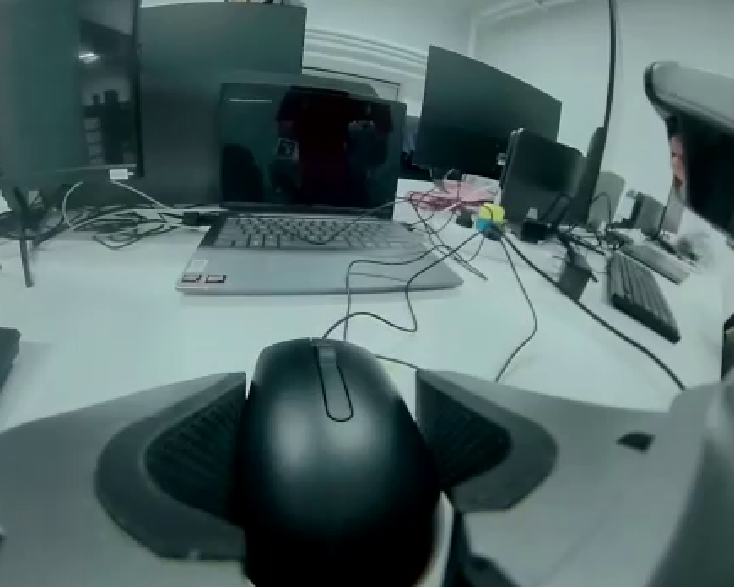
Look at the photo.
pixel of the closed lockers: no closed lockers in view
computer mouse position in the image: (x=334, y=473)
